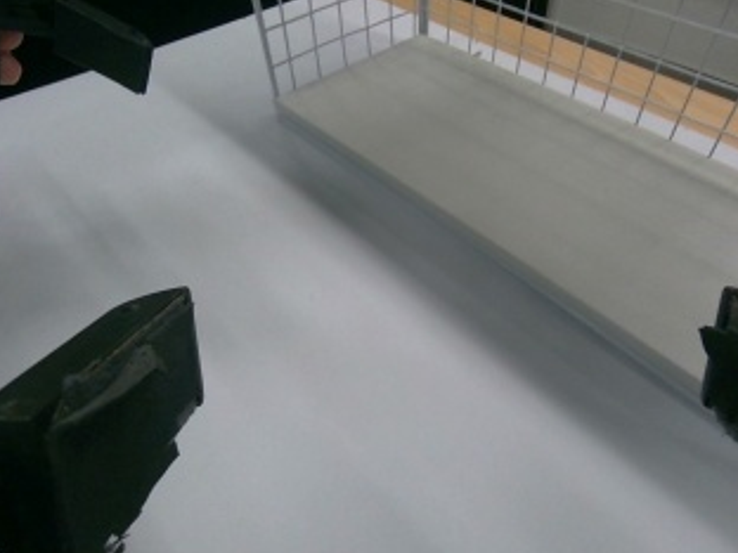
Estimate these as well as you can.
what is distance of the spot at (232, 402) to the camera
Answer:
23.8 centimeters or so.
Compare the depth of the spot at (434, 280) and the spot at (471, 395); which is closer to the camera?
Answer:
It's the spot at (471, 395).
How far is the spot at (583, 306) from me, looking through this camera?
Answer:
24.0 centimeters or so.
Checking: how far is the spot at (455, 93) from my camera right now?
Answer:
That's 36.9 centimeters.
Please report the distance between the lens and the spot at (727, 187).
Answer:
It's roughly 28.3 centimeters from the lens.
